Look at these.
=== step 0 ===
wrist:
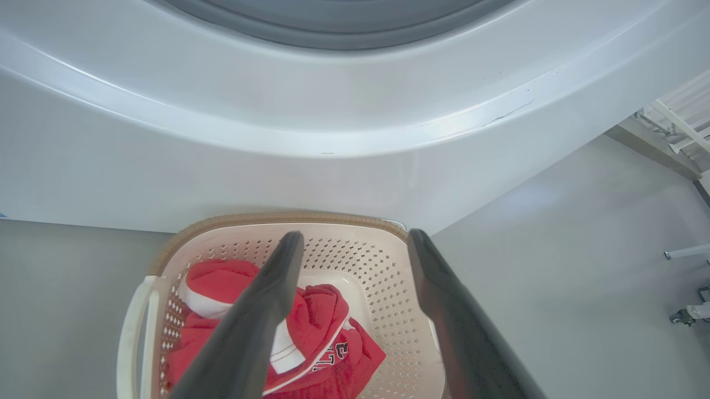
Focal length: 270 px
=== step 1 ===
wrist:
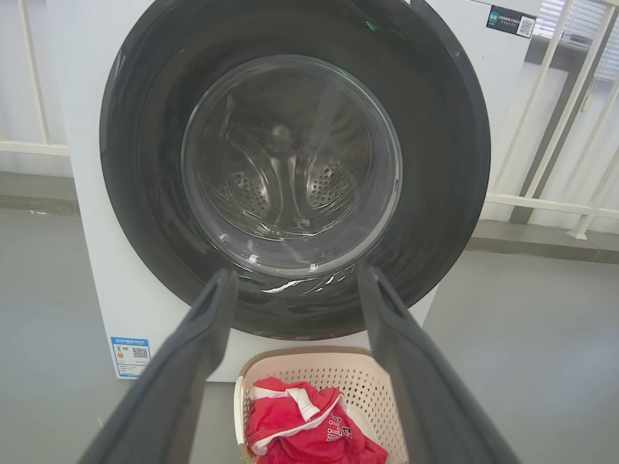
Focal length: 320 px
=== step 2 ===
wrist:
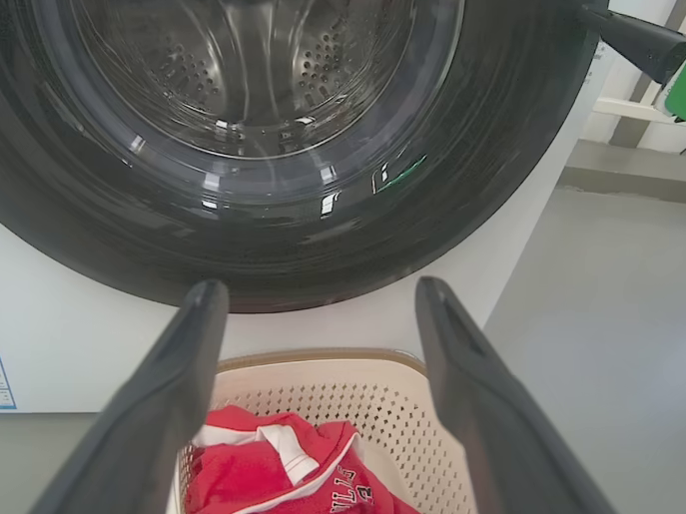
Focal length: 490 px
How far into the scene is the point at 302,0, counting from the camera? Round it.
0.37 m from the camera.
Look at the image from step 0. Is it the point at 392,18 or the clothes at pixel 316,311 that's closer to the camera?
The nearer one is the point at 392,18.
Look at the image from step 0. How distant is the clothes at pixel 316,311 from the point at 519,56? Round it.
0.28 m
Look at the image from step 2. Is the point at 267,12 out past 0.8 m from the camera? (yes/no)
No.
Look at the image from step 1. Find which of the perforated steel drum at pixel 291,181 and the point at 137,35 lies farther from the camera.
Looks like the perforated steel drum at pixel 291,181.
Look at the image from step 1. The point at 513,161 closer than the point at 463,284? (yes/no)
No.
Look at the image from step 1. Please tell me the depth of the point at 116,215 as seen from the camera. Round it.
That's 0.45 m.
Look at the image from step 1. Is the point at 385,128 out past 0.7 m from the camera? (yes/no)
No.
